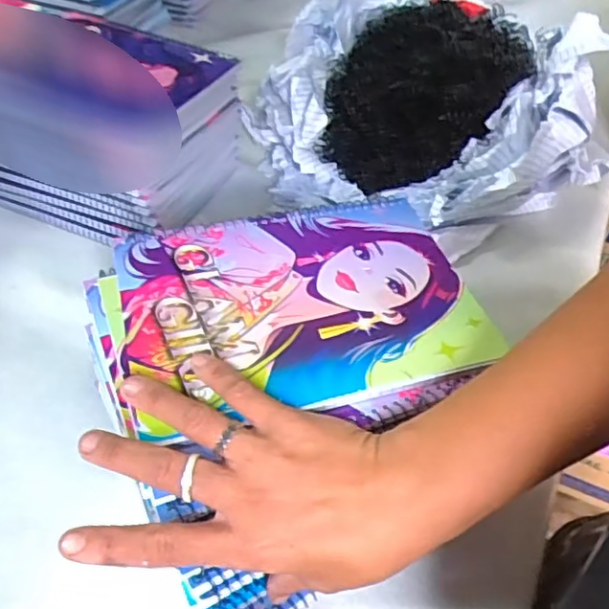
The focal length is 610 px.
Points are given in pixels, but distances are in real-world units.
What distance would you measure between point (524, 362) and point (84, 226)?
41.9cm

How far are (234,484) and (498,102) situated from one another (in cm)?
41.0

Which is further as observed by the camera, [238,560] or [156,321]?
[156,321]

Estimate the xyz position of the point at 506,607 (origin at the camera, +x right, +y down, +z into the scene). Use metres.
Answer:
(0.115, 0.173, 0.351)

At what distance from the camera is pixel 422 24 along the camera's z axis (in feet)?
1.800

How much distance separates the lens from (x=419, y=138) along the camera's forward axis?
53.8 cm

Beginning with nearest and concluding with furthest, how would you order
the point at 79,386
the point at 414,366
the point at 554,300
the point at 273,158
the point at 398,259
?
the point at 414,366 < the point at 398,259 < the point at 79,386 < the point at 554,300 < the point at 273,158

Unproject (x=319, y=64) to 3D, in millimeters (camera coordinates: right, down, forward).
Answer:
(14, -228, 583)

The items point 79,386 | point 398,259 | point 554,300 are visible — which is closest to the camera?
point 398,259

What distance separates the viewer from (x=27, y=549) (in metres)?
0.370

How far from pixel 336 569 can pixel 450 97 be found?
41.0cm

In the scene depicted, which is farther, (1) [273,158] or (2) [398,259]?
(1) [273,158]

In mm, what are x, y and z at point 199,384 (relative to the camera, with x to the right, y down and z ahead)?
(-53, 41, 313)

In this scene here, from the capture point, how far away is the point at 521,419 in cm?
25.9

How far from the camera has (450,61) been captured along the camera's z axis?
53.2 cm

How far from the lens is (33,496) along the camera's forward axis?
39.1cm

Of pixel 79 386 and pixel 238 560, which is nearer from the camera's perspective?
pixel 238 560

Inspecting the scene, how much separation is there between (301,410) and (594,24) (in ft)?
1.498

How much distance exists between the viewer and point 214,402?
0.307 metres

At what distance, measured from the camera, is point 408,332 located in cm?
34.0

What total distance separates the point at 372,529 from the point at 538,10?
0.956 metres

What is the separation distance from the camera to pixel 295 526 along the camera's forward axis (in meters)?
0.265
